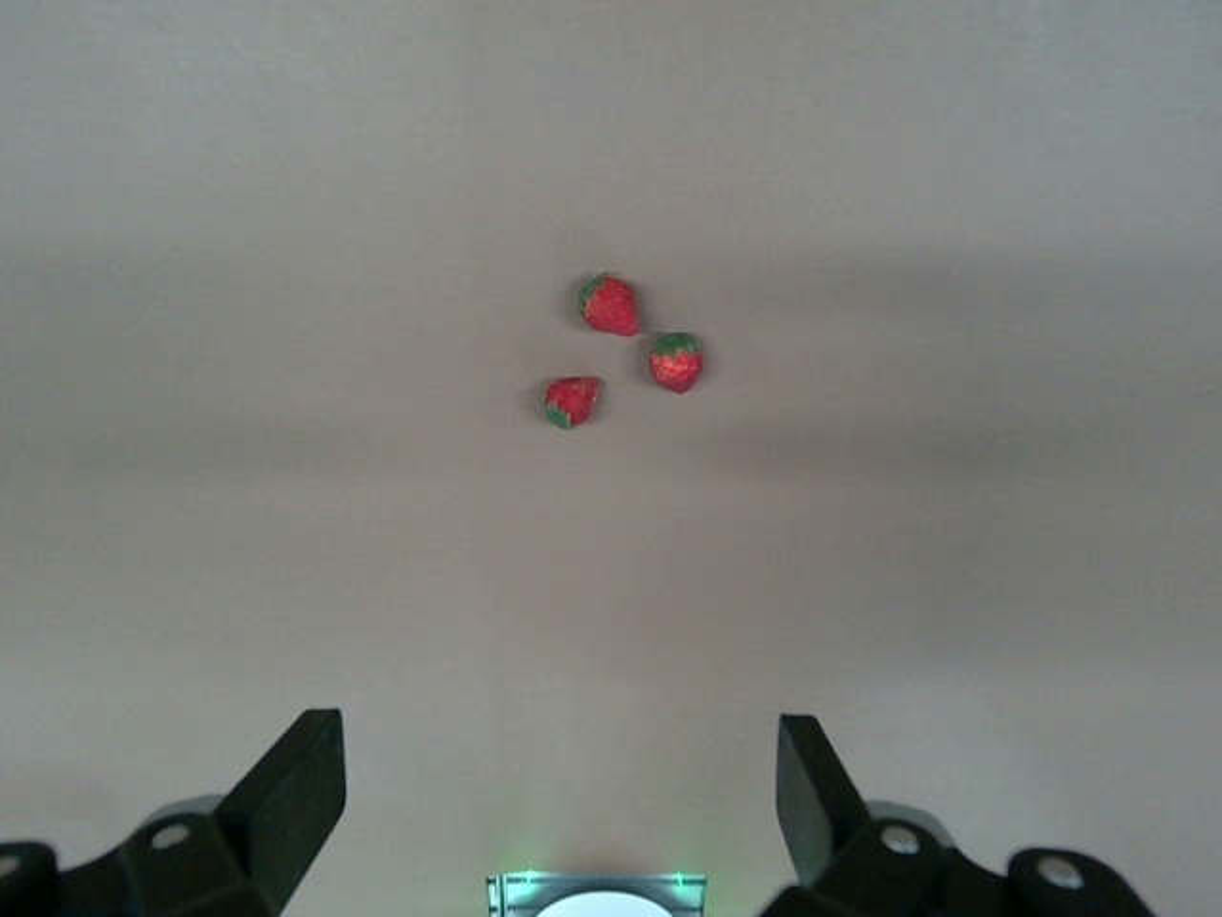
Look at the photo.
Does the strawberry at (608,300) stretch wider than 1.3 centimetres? yes
